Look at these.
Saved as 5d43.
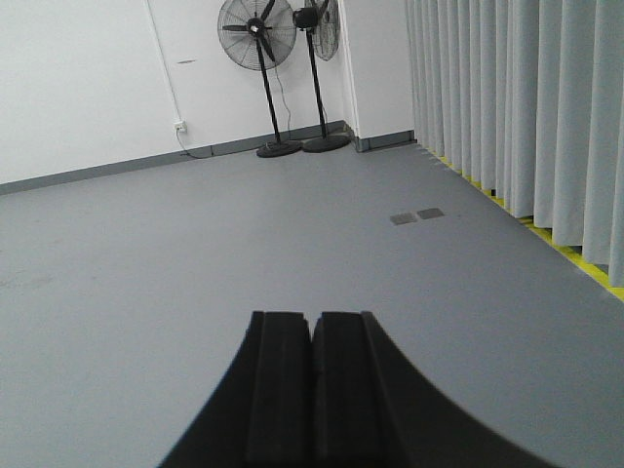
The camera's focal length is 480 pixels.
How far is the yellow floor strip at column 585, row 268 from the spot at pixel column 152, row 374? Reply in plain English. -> A straight line from the yellow floor strip at column 585, row 268 to the spot at pixel column 152, row 374 would be 1.53 meters long.
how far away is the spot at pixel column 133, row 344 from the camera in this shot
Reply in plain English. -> The distance between the lens and the spot at pixel column 133, row 344 is 1.79 meters.
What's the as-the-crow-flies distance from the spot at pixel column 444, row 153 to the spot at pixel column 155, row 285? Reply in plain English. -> The vector from the spot at pixel column 444, row 153 to the spot at pixel column 155, row 285 has a length of 1.83 meters.
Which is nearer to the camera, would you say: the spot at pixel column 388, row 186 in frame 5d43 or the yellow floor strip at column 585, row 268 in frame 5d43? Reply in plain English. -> Measured from the camera, the closer of the spot at pixel column 388, row 186 in frame 5d43 and the yellow floor strip at column 585, row 268 in frame 5d43 is the yellow floor strip at column 585, row 268 in frame 5d43.
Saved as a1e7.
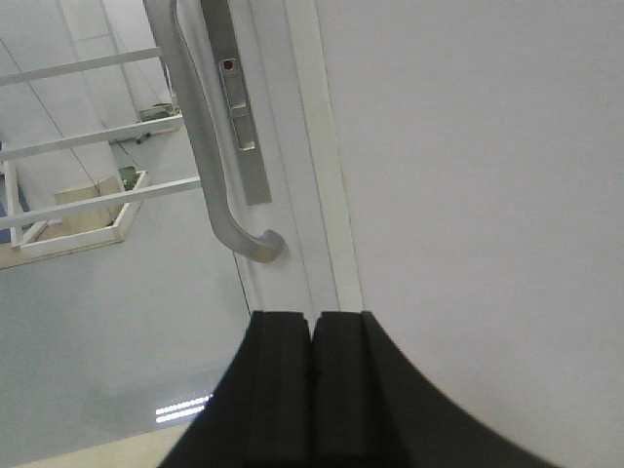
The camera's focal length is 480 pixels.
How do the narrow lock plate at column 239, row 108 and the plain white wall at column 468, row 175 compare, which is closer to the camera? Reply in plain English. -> Comparing the narrow lock plate at column 239, row 108 with the plain white wall at column 468, row 175, the nearer to the camera is the narrow lock plate.
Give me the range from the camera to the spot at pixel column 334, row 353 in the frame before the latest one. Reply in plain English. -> In camera coordinates, the spot at pixel column 334, row 353 in the frame before the latest one has a depth of 0.11 meters.
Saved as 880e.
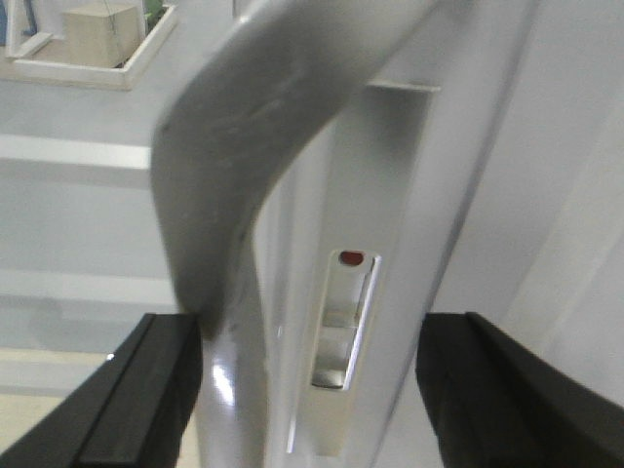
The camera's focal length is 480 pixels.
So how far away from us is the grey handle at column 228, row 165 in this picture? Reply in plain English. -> The z-distance from the camera to the grey handle at column 228, row 165 is 0.08 meters.
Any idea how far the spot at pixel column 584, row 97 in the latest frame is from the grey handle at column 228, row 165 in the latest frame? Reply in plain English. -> The estimated distance from the grey handle at column 228, row 165 in the latest frame to the spot at pixel column 584, row 97 in the latest frame is 0.12 meters.
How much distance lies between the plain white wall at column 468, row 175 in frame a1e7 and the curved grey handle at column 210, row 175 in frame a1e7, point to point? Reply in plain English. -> The Euclidean distance from the plain white wall at column 468, row 175 in frame a1e7 to the curved grey handle at column 210, row 175 in frame a1e7 measures 0.29 meters.
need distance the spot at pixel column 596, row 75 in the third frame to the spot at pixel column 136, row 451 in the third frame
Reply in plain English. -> The distance from the spot at pixel column 596, row 75 in the third frame to the spot at pixel column 136, row 451 in the third frame is 0.15 meters.
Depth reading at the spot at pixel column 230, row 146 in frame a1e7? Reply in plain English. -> From where the picture was taken, the spot at pixel column 230, row 146 in frame a1e7 is about 0.47 meters away.
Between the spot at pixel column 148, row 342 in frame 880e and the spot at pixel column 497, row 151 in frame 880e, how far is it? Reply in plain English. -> distance from the spot at pixel column 497, row 151 in frame 880e to the spot at pixel column 148, row 342 in frame 880e is roughly 0.12 meters
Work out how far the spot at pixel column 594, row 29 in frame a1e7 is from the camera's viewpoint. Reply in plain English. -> The spot at pixel column 594, row 29 in frame a1e7 lies at roughly 0.49 meters from the camera.
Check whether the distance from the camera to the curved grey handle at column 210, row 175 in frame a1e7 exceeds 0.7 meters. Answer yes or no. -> no
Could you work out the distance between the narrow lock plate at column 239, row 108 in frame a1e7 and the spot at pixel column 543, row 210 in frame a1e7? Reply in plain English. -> The distance from the narrow lock plate at column 239, row 108 in frame a1e7 to the spot at pixel column 543, row 210 in frame a1e7 is 0.37 meters.
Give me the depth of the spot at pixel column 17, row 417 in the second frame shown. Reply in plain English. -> The distance from the camera to the spot at pixel column 17, row 417 in the second frame shown is 1.53 meters.
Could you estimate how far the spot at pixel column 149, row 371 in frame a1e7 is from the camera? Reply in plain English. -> The distance from the camera to the spot at pixel column 149, row 371 in frame a1e7 is 1.62 meters.
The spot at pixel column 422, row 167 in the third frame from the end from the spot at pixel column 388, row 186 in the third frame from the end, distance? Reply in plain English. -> The estimated distance from the spot at pixel column 388, row 186 in the third frame from the end to the spot at pixel column 422, row 167 in the third frame from the end is 0.33 meters.
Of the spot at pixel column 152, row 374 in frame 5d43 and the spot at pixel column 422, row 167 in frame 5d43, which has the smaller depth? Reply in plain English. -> Of the spot at pixel column 152, row 374 in frame 5d43 and the spot at pixel column 422, row 167 in frame 5d43, nearest the camera position is the spot at pixel column 152, row 374 in frame 5d43.
